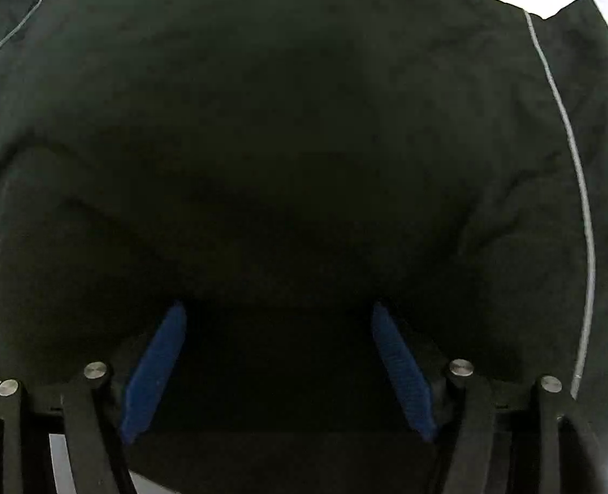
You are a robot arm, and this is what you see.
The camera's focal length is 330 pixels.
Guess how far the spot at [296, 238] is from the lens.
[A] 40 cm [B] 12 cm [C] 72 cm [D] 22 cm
B
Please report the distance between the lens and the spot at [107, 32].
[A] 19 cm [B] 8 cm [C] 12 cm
C
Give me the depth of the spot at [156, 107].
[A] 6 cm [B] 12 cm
B
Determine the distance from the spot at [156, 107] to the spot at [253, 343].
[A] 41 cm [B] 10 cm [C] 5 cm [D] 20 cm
B
